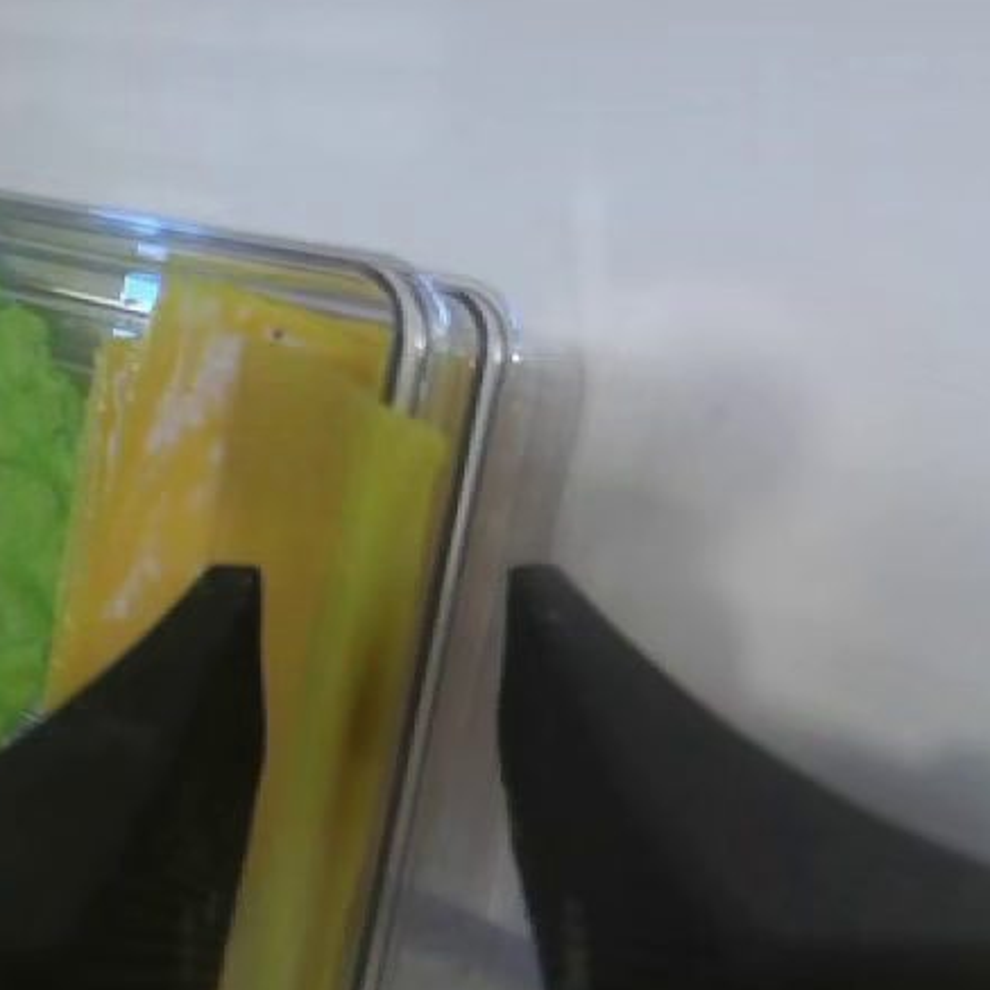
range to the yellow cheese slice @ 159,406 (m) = 0.190
